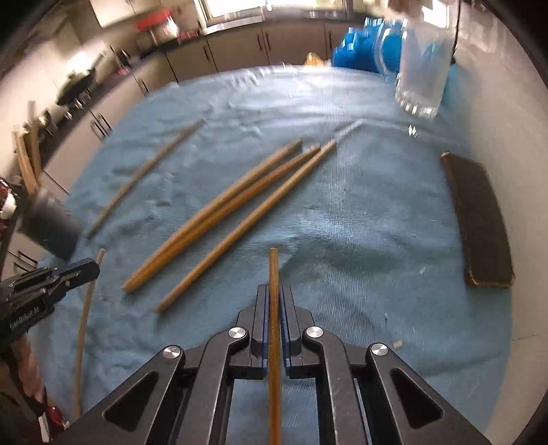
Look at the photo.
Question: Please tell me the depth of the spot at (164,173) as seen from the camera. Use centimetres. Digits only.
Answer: 23.0

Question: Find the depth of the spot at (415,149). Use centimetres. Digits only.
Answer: 19.1

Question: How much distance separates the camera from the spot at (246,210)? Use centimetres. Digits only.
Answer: 18.5

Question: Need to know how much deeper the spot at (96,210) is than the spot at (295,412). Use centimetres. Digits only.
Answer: 12.3

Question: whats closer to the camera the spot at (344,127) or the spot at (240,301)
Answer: spot at (240,301)

